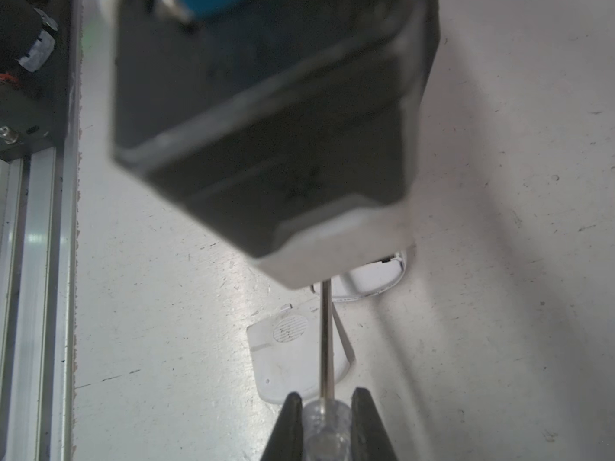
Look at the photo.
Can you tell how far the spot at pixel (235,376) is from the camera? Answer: 157 mm
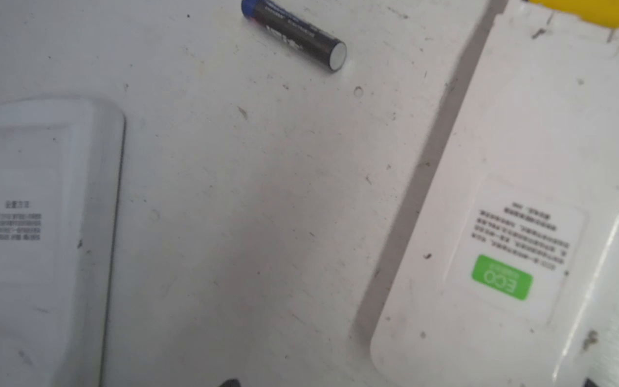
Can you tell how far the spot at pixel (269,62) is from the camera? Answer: 138 mm
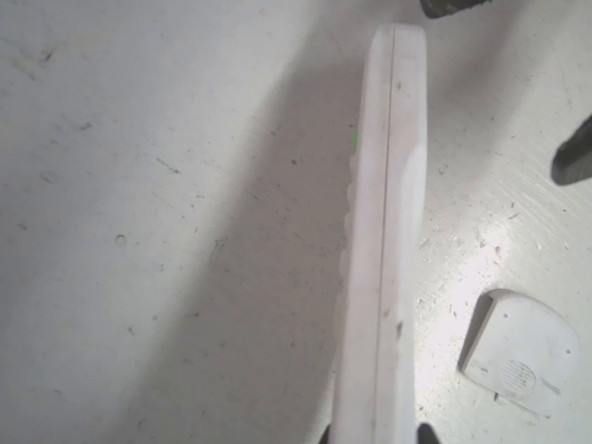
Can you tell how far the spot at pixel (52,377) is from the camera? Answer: 131 mm
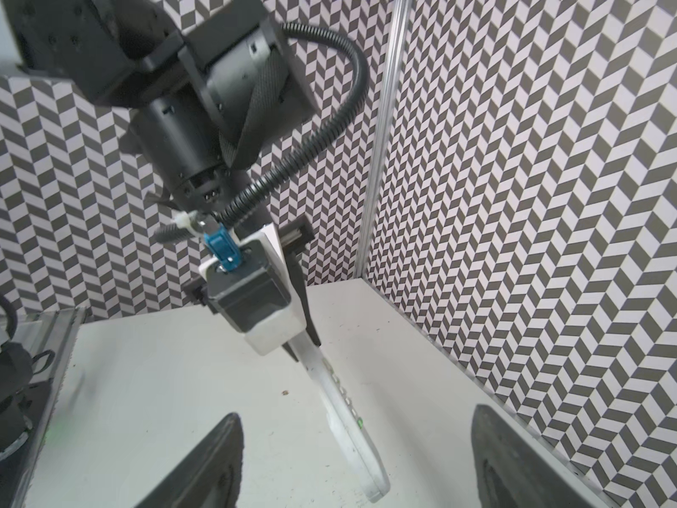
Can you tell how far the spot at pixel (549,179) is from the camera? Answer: 455 mm
